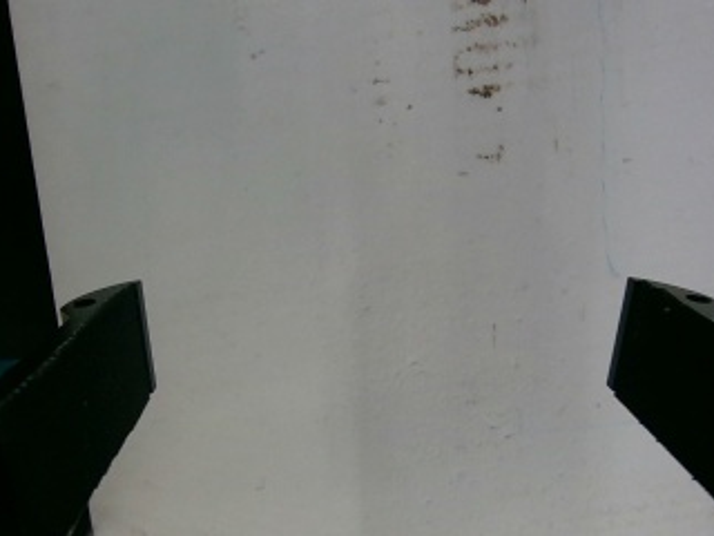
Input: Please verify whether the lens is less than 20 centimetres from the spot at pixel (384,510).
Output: No
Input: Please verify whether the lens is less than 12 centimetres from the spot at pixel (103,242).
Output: No
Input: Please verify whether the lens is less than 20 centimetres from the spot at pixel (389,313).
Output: No
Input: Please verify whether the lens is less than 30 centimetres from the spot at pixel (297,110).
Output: Yes
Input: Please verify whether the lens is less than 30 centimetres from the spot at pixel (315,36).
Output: Yes
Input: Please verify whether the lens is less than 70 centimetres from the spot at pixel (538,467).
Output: Yes
